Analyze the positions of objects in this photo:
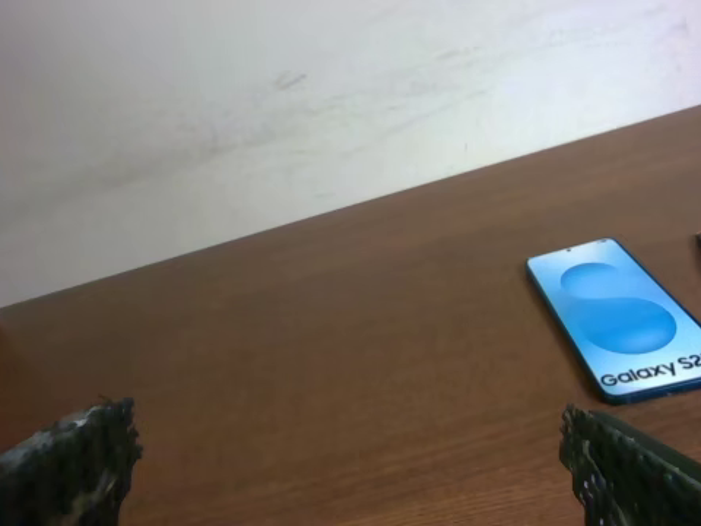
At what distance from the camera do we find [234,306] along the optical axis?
503 millimetres

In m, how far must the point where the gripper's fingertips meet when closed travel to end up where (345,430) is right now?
0.234

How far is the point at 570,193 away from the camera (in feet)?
1.600

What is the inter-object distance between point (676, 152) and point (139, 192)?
637 mm

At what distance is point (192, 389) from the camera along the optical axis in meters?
0.403

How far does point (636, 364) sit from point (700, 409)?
39mm

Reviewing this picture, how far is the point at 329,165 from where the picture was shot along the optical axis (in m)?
0.609

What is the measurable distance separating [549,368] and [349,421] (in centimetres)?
13.7

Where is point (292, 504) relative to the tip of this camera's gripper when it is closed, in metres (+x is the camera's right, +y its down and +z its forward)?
(-0.035, 0.110, 0.186)

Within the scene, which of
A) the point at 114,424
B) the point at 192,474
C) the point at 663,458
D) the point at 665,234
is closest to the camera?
the point at 663,458

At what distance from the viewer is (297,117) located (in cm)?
57.9

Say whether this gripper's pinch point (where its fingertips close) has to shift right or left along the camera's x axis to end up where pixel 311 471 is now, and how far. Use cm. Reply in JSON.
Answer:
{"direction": "left", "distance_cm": 2.5}

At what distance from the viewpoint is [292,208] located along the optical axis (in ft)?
2.091

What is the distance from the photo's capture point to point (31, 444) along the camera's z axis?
0.074m

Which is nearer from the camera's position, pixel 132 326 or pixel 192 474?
pixel 192 474

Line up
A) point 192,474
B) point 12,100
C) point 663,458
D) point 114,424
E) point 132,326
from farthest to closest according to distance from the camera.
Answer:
point 12,100, point 132,326, point 192,474, point 114,424, point 663,458

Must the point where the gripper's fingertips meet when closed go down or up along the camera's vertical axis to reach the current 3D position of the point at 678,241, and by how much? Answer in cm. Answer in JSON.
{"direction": "up", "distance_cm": 5.1}

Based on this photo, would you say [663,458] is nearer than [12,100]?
Yes

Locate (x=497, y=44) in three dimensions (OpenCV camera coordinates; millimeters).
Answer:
(169, -252, 541)

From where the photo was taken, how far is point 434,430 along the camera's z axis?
294mm

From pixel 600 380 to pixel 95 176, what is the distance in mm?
608

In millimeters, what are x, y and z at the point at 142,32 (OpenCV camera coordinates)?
(-232, -257, 532)

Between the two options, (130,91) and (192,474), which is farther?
(130,91)

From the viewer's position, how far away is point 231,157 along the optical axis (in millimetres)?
601

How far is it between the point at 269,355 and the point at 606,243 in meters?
0.299

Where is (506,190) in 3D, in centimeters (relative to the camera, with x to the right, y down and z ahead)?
(17.8, -8.2, 53.7)

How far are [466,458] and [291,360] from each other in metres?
0.174
